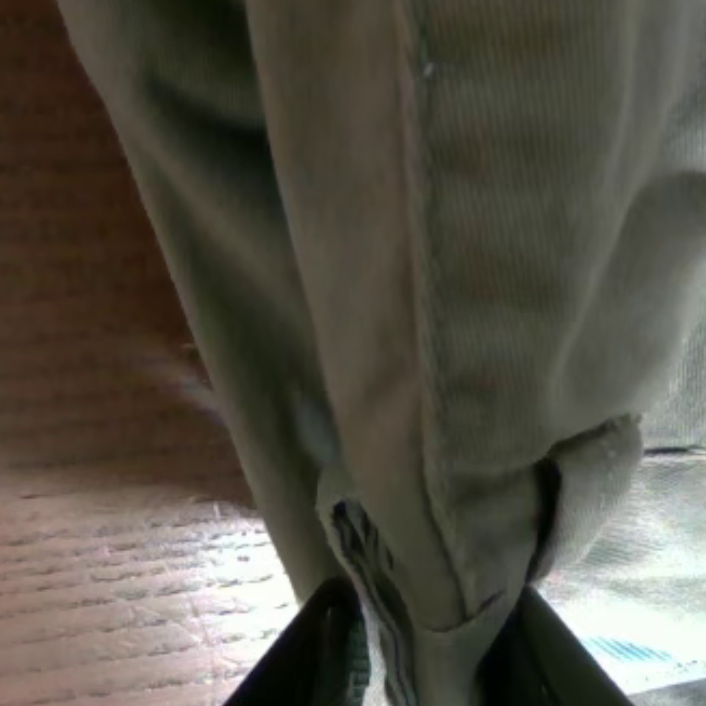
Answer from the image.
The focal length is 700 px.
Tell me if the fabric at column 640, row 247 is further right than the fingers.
Yep.
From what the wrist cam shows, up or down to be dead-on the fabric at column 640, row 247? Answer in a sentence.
Seen from the hand camera, aiming at the fabric at column 640, row 247 calls for a shift up.
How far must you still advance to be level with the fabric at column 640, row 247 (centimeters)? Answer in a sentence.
The gripper's remaining advance to be level with the fabric at column 640, row 247 is 1.9 centimetres.
